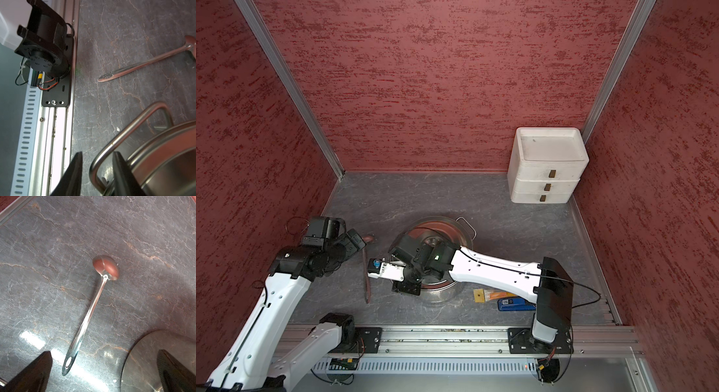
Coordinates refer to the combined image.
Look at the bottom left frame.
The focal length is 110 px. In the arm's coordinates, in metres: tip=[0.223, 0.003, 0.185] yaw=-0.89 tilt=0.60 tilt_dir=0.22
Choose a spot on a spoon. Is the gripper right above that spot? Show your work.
Spoon: at (89, 313)
Spot straight below the gripper: (83, 321)
Offset right in the picture ≈ 0.012 m
Offset up in the picture ≈ 0.018 m
Picture right, in the arm's axes = (cos(yaw), sin(yaw)) = (cos(-0.89), sin(-0.89)) = (0.629, -0.777)
Picture up, in the arm's axes = (-sin(yaw), cos(yaw)) = (0.777, 0.629)
Move = offset right * picture right + offset up * picture up = 0.012 * (0.629, -0.777) + 0.018 * (0.777, 0.629) = (0.022, 0.002) m
Target = tip + move = (0.223, 0.003) + (0.022, 0.002) = (0.245, 0.005) m
Length of the move = sqrt(0.022^2 + 0.002^2) = 0.022 m
Lined up (within 0.02 m)? 0.022 >= 0.02, so no
